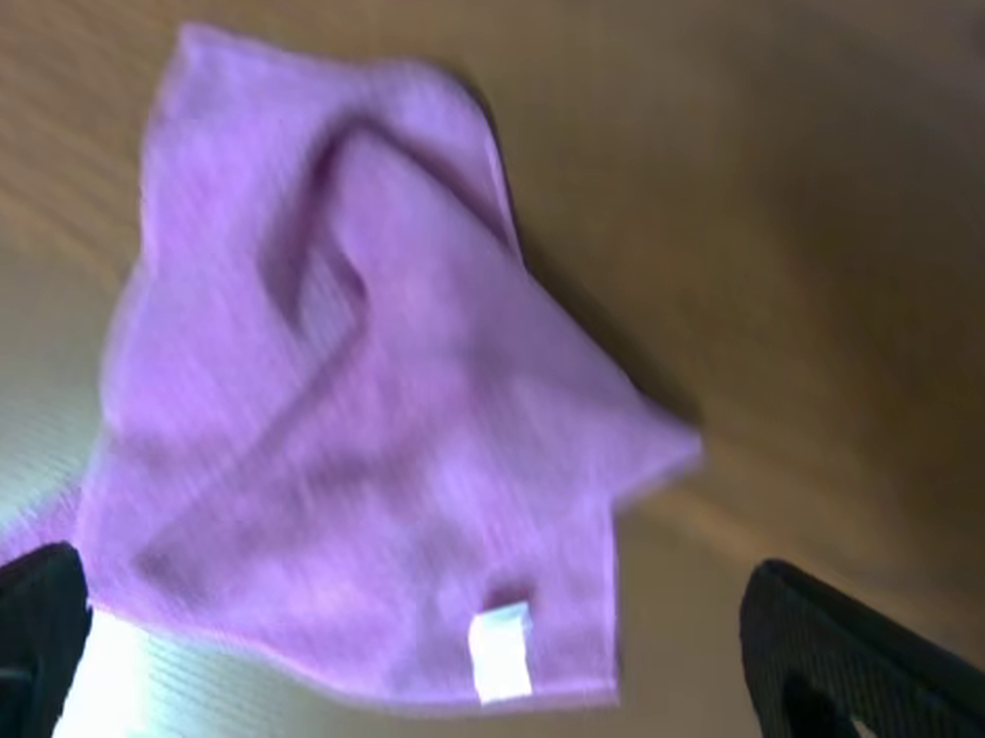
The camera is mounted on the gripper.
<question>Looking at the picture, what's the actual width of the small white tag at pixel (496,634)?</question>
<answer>Somewhere near 2.2 centimeters.</answer>
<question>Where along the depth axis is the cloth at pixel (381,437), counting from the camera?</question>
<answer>It's 26.2 centimeters away.</answer>
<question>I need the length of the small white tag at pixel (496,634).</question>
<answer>It's 3.5 centimeters long.</answer>
